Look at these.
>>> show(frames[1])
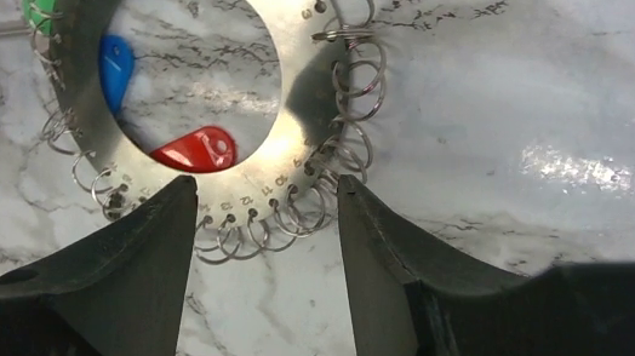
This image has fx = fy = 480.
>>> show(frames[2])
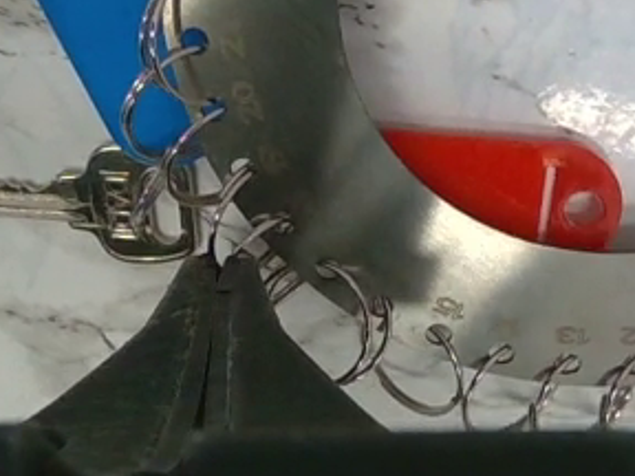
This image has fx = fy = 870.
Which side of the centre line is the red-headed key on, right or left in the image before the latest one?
Left.
